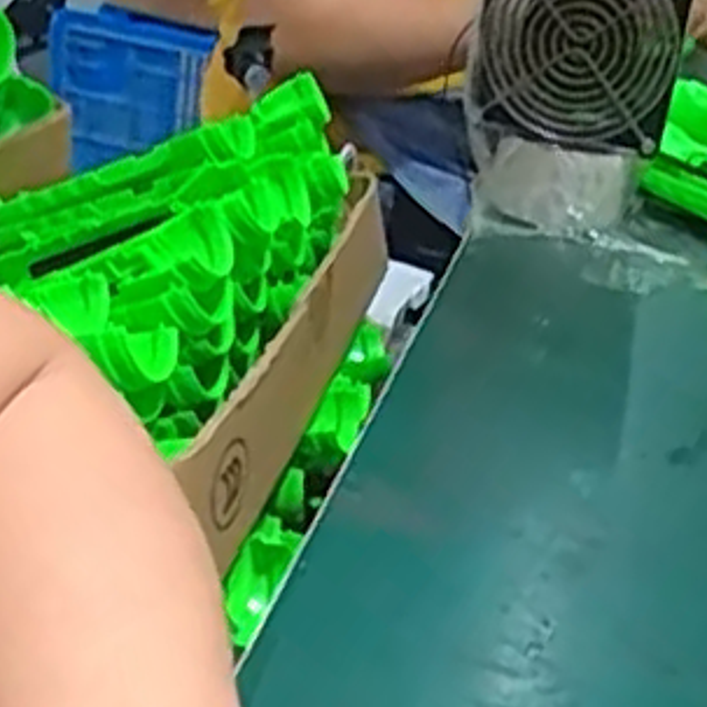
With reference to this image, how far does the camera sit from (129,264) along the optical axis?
658 millimetres

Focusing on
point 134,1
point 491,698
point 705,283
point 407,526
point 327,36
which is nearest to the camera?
point 491,698

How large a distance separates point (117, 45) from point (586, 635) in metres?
1.839

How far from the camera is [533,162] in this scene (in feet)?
2.728

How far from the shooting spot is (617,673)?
1.433 ft

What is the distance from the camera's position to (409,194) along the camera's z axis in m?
1.385

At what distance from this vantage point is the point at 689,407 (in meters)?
0.634

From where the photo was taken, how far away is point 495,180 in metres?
0.846

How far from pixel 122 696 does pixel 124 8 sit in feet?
6.709

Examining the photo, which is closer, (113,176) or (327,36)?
(113,176)

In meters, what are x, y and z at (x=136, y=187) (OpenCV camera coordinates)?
(-0.127, -0.097, 0.803)

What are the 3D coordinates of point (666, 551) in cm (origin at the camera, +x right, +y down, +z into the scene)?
(12.1, 7.7, 51.1)

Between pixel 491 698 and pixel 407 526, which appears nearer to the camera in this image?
pixel 491 698

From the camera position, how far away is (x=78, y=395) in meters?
0.335

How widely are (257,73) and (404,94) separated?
0.253 m

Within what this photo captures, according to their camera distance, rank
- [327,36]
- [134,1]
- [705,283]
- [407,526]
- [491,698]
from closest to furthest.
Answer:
[491,698] → [407,526] → [705,283] → [327,36] → [134,1]

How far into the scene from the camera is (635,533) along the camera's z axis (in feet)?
1.711

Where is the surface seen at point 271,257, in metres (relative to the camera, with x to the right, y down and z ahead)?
(-0.044, -0.051, 0.729)

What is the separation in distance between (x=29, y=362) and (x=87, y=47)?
1.931m

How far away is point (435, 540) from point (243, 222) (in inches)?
9.20

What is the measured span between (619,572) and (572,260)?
35.6cm

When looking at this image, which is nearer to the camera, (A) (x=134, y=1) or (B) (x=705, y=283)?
(B) (x=705, y=283)

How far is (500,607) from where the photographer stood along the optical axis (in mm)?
462
